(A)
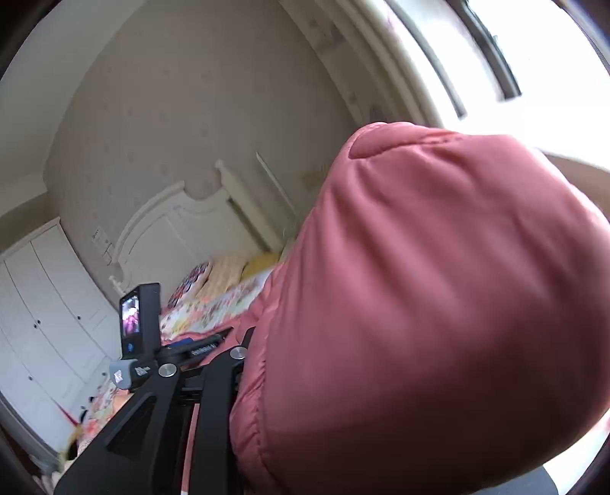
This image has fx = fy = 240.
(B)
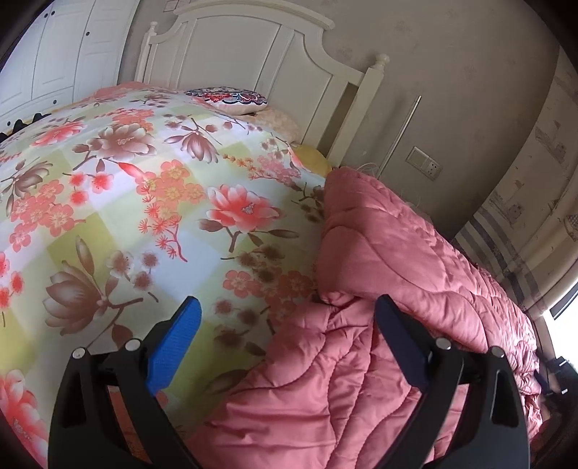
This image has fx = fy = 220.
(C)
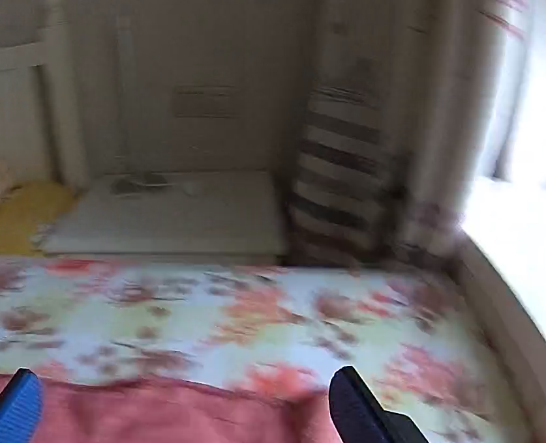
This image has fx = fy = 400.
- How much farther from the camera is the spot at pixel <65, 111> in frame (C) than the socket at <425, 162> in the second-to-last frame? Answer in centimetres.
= 14.3
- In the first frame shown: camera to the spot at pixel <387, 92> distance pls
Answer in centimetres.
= 50.9
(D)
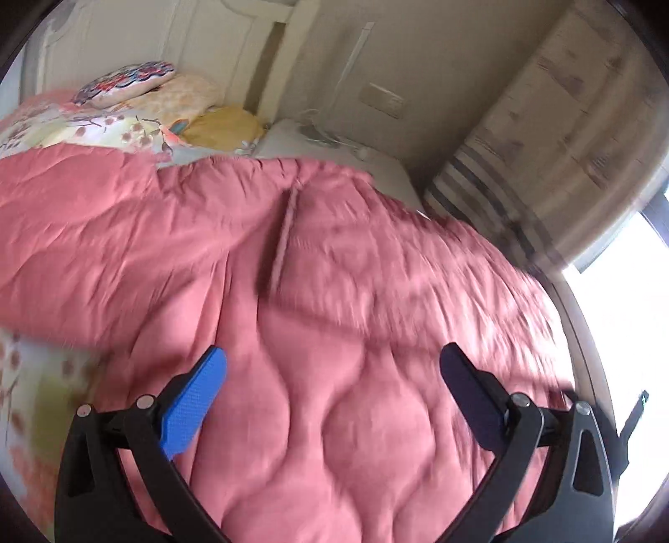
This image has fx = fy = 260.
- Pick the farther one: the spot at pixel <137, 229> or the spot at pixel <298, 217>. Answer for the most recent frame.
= spot at pixel <298, 217>
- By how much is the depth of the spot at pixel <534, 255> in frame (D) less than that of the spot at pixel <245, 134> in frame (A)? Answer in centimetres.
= 58.5
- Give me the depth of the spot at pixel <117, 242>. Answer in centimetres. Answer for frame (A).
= 134.3
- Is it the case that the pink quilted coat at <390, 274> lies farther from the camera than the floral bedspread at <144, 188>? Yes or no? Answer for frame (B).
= no
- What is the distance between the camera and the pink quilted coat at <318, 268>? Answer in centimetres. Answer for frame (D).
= 16.2
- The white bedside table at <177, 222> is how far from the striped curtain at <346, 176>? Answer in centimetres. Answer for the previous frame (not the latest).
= 37.1
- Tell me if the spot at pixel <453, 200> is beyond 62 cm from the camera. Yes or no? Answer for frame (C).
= no
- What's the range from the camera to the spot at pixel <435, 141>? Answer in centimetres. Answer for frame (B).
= 75.7
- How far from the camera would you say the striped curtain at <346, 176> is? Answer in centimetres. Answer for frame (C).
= 79.1
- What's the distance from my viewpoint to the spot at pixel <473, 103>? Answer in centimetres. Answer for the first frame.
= 48.1
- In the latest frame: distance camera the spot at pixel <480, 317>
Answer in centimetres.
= 21.0
